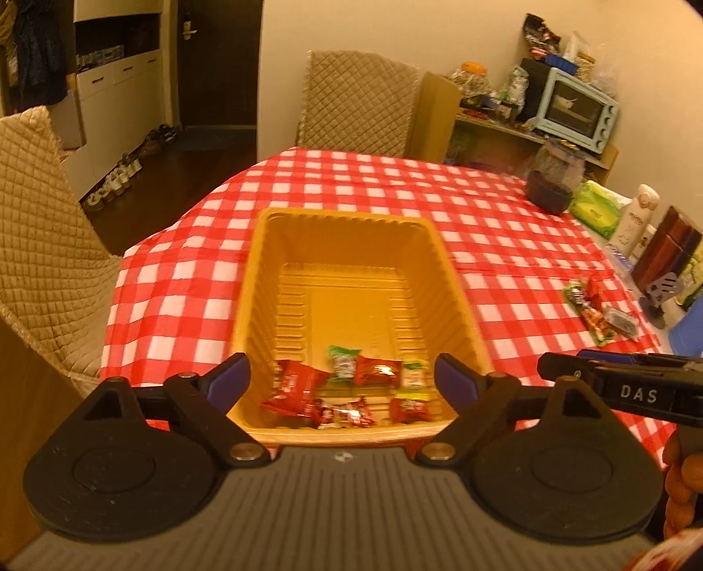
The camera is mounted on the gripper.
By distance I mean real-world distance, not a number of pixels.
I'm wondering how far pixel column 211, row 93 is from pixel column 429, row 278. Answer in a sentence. distance from pixel column 429, row 278 to pixel column 211, row 93 is roughly 3118 millimetres
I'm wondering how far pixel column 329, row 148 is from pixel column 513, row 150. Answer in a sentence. distance from pixel column 513, row 150 to pixel column 329, row 148 is roughly 957 millimetres
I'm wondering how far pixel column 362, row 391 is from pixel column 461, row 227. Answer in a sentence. distance from pixel column 461, row 227 to pixel column 362, row 391 is roughly 357 millimetres
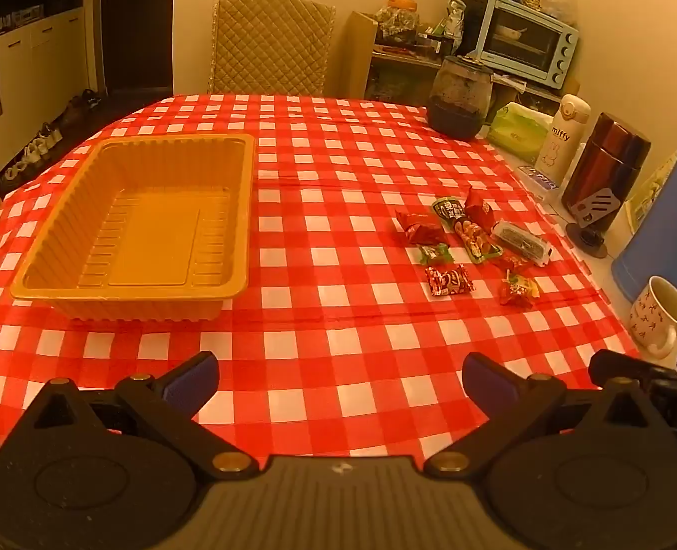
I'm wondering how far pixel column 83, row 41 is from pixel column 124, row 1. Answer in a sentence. distance from pixel column 124, row 1 to pixel column 83, row 41 is roughly 474 millimetres
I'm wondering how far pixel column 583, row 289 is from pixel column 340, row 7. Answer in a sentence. distance from pixel column 340, row 7 to pixel column 583, row 289 is roughly 1390 millimetres
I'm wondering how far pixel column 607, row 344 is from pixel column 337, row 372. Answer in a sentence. distance from pixel column 337, row 372 to pixel column 607, row 344 is roughly 337 millimetres
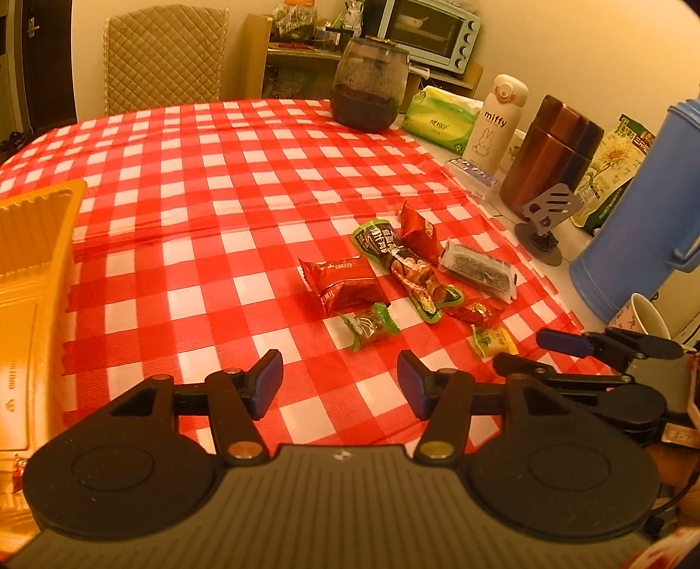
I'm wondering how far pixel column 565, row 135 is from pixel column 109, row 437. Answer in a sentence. distance from pixel column 109, row 437 to pixel column 565, row 135 is roughly 534 millimetres
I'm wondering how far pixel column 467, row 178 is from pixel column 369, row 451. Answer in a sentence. distance from pixel column 369, row 451 to pixel column 467, row 178 is roughly 461 millimetres
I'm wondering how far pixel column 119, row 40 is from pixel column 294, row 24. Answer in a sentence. distance from pixel column 294, row 24 to pixel column 119, row 40 is roughly 610 millimetres
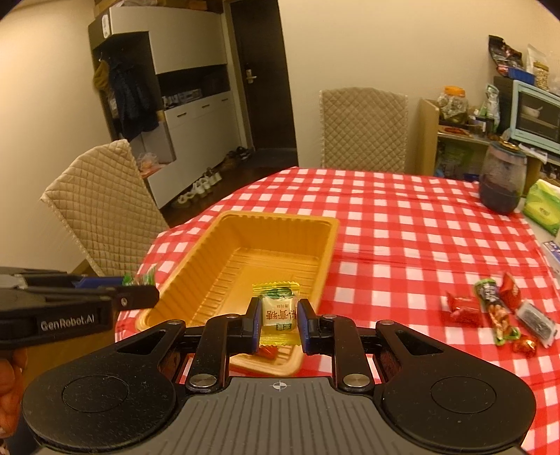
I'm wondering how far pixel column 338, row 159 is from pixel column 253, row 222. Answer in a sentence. distance from pixel column 253, row 222 to pixel column 338, row 159 is roughly 950 millimetres
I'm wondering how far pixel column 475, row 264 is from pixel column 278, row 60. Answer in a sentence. distance from pixel column 278, row 60 to pixel column 475, row 264 is roughly 3121 millimetres
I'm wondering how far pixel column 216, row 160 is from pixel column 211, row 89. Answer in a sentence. distance from pixel column 211, row 89 to pixel column 216, row 160 is roughly 881 millimetres
